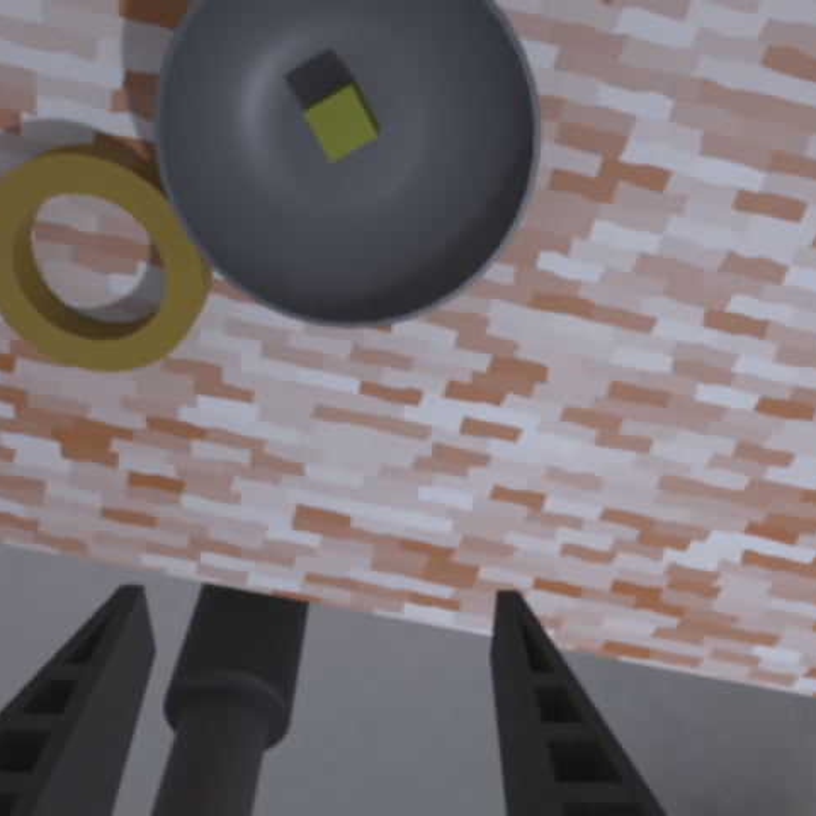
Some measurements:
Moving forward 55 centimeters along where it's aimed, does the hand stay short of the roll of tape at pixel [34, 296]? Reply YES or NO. NO.
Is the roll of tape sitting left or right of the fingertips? Hmm, left.
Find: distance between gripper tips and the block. 28.2 centimeters away.
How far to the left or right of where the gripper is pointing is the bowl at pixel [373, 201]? 0.1 centimeters right, more or less.
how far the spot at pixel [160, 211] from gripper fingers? About 30.4 centimeters straight-line.
